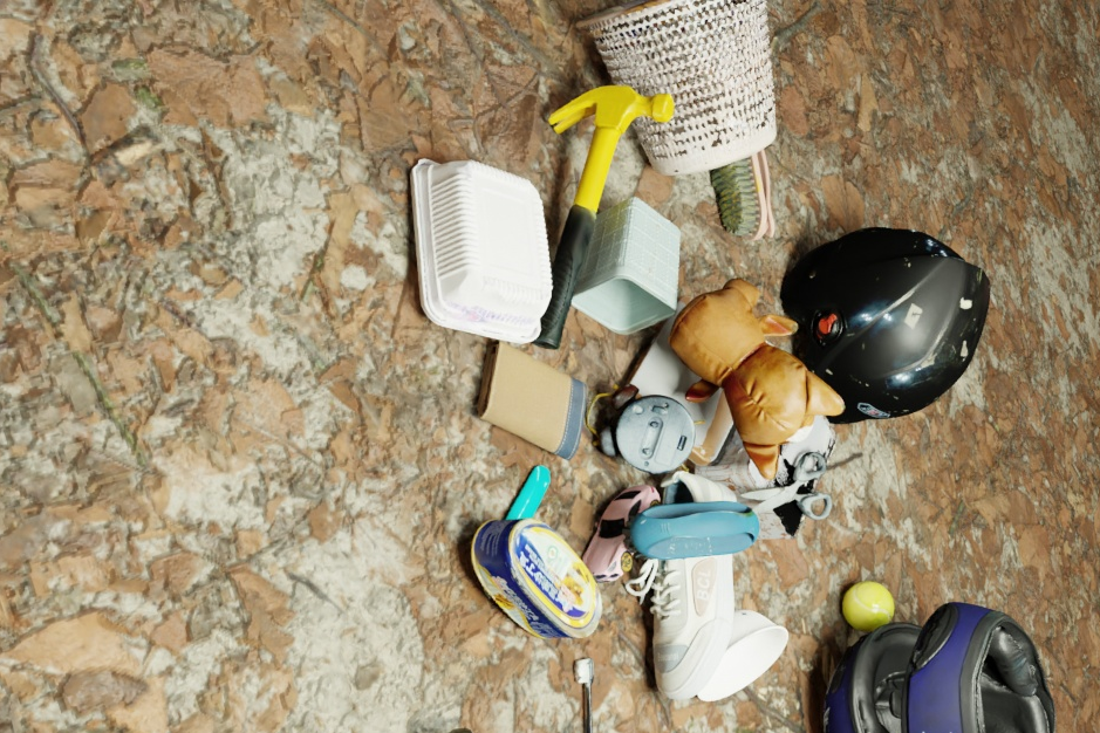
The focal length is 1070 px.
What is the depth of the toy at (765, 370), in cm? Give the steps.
Opposite edges: (690, 301), (809, 426)
Physical size ≈ 18.2 cm
Apparent size = √((809 - 690)² + (426 - 301)²) = 173 px
Depth = focal length × physical size / apparent size = 1070 × 18.2 / 173 = 112.6 cm
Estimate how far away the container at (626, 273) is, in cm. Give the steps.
Opposite edges: (629, 198), (629, 334)
Physical size ≈ 14.7 cm
Apparent size = 334 - 198 = 136 px
Depth = focal length × physical size / apparent size = 1070 × 14.7 / 136 = 115.7 cm
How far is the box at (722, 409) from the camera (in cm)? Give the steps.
Opposite edges: (674, 313), (826, 516)
Physical size ≈ 29.4 cm
Apparent size = √((826 - 674)² + (516 - 313)²) = 254 px
Depth = focal length × physical size / apparent size = 1070 × 29.4 / 254 = 123.9 cm
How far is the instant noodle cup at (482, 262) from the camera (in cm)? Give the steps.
Opposite edges: (483, 163), (483, 337)
Physical size ≈ 16.7 cm
Apparent size = 337 - 163 = 174 px
Depth = focal length × physical size / apparent size = 1070 × 16.7 / 174 = 102.7 cm
